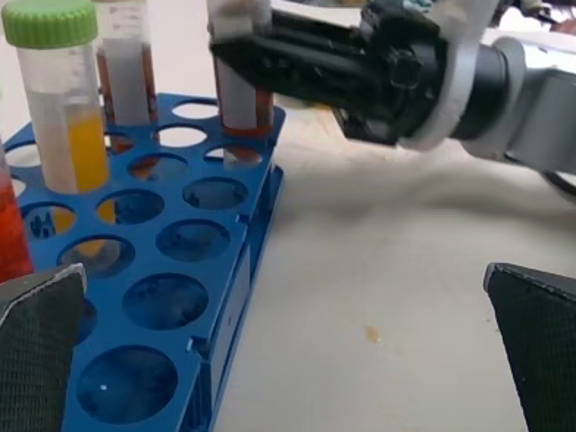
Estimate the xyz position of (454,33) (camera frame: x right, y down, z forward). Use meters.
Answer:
(0.073, -0.081, 0.266)

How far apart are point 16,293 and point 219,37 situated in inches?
8.42

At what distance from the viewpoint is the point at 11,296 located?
74 millimetres

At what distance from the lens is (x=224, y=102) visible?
28.7cm

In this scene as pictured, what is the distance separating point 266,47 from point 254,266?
10.0cm

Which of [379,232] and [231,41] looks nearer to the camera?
[231,41]

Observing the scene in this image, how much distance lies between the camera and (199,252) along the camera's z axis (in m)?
0.22

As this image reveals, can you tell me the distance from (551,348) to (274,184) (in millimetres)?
251

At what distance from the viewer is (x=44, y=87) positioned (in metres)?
0.21

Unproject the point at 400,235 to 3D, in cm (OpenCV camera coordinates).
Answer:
(5.7, 1.0, 30.4)

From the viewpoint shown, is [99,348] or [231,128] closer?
[99,348]

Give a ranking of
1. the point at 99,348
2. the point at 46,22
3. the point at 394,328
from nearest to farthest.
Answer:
the point at 99,348, the point at 46,22, the point at 394,328

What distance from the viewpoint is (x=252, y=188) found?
25.2cm

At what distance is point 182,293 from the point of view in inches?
7.78

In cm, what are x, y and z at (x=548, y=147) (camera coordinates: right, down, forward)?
(12.9, -3.4, 30.1)

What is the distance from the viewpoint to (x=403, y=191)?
34.2 cm

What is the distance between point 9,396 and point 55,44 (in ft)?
0.55

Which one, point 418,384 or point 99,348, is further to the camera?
point 418,384

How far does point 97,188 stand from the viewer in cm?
24.6

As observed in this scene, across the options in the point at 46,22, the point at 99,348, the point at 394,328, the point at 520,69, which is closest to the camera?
the point at 99,348

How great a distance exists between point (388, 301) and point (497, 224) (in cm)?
9.5

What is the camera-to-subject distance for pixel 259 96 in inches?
11.12

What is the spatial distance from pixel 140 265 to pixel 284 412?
0.242 ft
